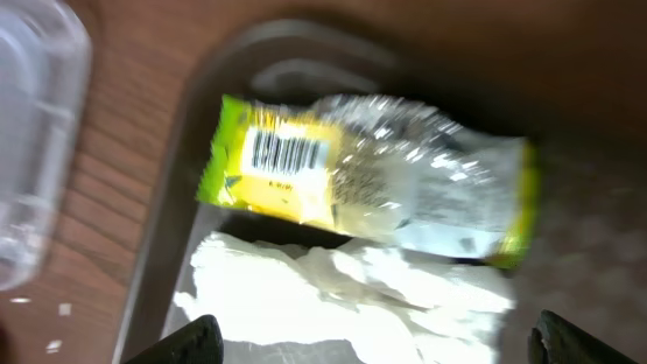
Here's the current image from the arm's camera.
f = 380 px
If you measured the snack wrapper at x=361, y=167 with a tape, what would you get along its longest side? approximately 0.128 meters
